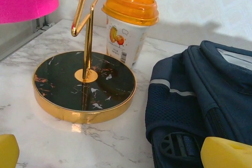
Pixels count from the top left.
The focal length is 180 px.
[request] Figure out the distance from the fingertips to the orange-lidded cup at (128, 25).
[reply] 225 mm.
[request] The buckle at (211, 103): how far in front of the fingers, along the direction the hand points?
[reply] 87 mm.
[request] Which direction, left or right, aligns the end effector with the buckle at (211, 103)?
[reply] Right.
